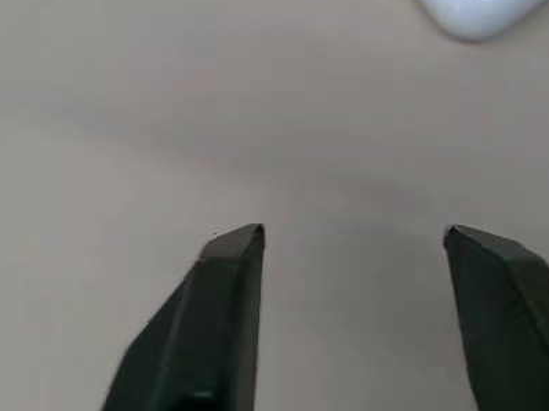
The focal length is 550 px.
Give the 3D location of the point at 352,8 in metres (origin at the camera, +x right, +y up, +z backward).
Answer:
(0.020, 0.050, -0.137)

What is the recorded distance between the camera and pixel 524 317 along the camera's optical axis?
66 millimetres

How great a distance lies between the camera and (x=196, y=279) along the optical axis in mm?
73

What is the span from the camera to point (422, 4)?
13.4 centimetres

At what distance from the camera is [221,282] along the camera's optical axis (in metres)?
0.07

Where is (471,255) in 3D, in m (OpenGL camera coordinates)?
(0.032, -0.008, -0.085)

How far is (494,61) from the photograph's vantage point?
0.13m

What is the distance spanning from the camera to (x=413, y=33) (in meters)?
0.13

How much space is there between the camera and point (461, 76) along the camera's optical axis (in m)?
0.13

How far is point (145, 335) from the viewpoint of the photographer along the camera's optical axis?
0.228 ft

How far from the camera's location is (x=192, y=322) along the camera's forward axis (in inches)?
2.62
